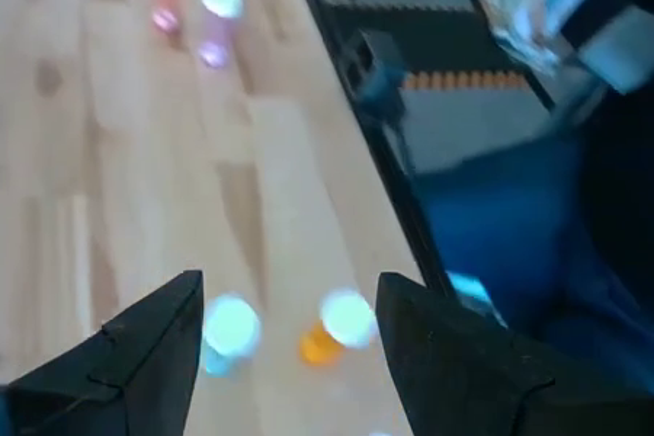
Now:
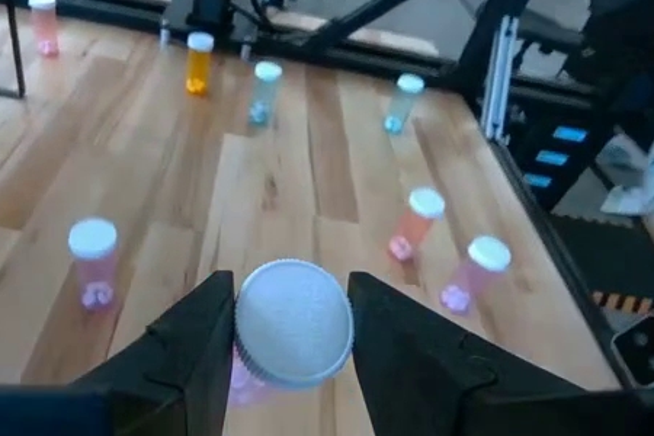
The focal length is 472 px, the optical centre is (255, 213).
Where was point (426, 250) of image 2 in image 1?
[187, 17]
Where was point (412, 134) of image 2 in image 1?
out of view
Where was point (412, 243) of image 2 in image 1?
[175, 14]
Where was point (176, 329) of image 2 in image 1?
on the gripper
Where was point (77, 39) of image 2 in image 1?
out of view
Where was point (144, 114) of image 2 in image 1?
out of view
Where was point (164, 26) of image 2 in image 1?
out of view
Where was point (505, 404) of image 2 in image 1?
on the gripper
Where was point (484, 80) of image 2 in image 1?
out of view
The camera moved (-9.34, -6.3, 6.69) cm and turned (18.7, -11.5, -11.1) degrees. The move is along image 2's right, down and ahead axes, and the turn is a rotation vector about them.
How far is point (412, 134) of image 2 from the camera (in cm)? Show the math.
In image 1: out of view, so can't triangulate
Depth ≈ 55.7 cm
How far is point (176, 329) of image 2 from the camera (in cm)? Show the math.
In image 1: it moves with the camera, so can't triangulate
Depth ≈ 7.4 cm
